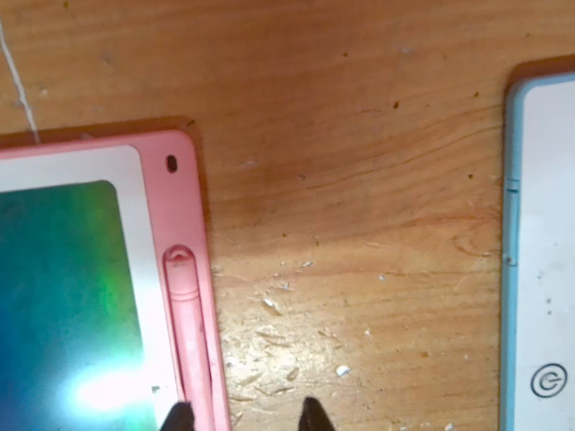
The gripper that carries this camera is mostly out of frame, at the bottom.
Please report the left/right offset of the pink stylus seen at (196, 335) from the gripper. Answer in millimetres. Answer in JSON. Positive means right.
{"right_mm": -19}

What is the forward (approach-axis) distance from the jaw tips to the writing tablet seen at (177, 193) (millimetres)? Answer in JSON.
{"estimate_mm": 48}

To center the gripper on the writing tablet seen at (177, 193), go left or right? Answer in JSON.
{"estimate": "left"}

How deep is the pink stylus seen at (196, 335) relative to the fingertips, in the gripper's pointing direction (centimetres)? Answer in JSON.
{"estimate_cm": 3.8}

